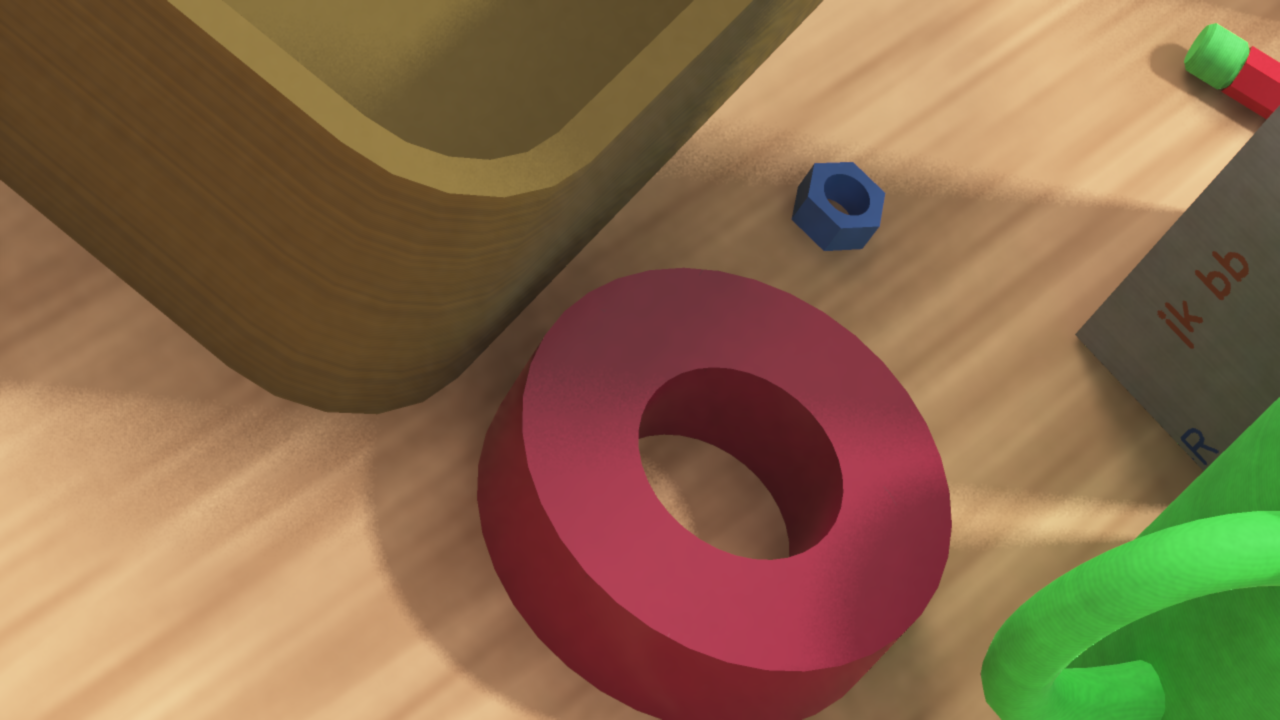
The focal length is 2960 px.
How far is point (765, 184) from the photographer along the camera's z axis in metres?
0.48

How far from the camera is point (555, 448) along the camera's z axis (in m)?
0.41

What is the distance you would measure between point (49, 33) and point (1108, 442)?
184mm

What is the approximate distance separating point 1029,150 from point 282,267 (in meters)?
0.16

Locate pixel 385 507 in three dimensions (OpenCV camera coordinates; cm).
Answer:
(-3.6, 2.1, 41.9)

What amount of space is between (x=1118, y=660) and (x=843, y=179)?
0.10 metres

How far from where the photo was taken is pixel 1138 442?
48.2 centimetres

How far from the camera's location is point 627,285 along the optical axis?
1.421ft

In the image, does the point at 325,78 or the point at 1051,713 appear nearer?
the point at 1051,713

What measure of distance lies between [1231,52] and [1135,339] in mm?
76

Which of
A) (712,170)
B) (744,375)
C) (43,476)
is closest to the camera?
(43,476)

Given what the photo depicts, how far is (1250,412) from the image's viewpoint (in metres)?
0.47

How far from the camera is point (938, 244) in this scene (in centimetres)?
48.9

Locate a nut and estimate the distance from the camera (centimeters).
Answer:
(847, 194), 48.3 centimeters

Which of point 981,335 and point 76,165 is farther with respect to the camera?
point 981,335

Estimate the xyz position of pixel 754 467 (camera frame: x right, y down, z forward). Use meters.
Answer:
(0.017, 0.016, 0.447)

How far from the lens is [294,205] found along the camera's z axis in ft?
1.29

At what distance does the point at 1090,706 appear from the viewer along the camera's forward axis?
41.7cm
